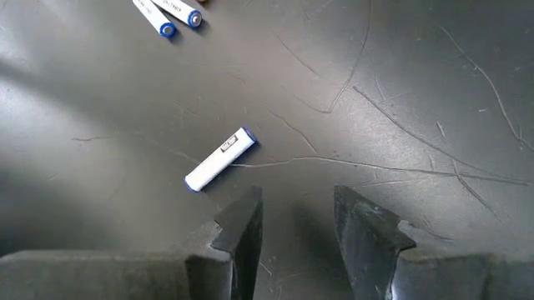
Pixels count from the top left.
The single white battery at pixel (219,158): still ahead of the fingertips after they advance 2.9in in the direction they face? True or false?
False
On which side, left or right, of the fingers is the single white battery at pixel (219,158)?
Left
